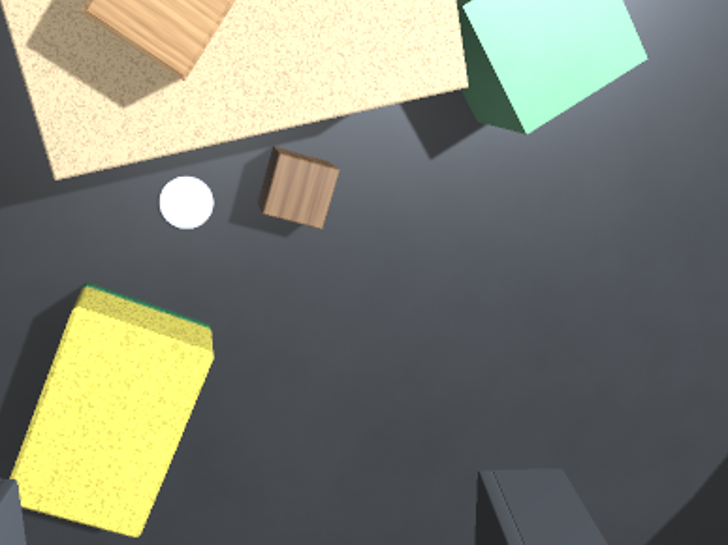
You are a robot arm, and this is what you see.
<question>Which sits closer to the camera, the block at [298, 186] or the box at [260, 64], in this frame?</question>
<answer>That's the box.</answer>
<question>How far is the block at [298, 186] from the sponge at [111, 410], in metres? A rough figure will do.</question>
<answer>Approximately 0.13 metres.</answer>
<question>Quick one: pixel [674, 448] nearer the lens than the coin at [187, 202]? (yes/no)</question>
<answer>no</answer>
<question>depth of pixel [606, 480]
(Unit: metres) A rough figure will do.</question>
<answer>About 0.46 metres.</answer>
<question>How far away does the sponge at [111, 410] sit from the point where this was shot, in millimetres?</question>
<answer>343 millimetres or so.</answer>
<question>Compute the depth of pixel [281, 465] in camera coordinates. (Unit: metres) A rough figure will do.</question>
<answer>It's about 0.41 metres away.</answer>
